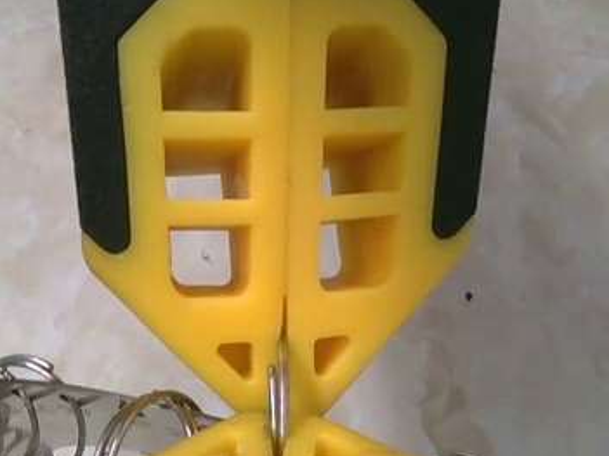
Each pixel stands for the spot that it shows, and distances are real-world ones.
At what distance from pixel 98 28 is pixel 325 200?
0.034 m

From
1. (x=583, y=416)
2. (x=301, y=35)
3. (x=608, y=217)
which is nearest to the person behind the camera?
(x=301, y=35)

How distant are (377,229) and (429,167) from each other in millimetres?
12

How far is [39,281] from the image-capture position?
0.908 ft

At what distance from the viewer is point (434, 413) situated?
0.280 m

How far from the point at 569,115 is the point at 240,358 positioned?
341mm

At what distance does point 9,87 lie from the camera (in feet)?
1.067

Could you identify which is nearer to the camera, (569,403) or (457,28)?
(457,28)

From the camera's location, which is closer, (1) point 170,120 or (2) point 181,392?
(1) point 170,120

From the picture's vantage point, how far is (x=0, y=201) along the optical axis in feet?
0.959

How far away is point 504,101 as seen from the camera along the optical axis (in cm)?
38.2

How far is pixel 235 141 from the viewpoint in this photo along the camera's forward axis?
8.4cm

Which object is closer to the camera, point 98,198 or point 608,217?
point 98,198

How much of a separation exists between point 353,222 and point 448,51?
0.096 feet

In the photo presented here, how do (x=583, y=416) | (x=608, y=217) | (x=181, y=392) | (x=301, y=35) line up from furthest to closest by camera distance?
(x=608, y=217), (x=583, y=416), (x=181, y=392), (x=301, y=35)

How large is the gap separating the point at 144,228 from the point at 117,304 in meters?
0.205

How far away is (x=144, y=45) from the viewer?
3.04 inches

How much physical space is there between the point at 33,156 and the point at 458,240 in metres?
0.261

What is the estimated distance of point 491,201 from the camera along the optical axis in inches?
13.49

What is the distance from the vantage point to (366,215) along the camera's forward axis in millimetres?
89

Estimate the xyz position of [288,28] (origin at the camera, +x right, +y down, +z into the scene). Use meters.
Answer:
(-0.002, -0.024, 0.080)

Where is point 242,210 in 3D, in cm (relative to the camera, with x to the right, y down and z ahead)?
(-0.8, -0.2, 8.5)

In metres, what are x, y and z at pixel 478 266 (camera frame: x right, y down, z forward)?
(0.080, 0.017, 0.321)
